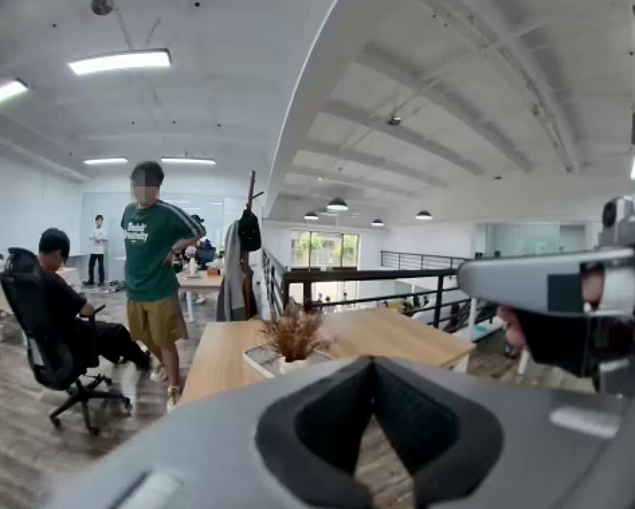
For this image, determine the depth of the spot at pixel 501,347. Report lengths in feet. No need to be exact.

6

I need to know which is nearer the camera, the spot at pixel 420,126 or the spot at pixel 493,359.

spot at pixel 493,359

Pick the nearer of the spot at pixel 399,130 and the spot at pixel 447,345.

spot at pixel 447,345

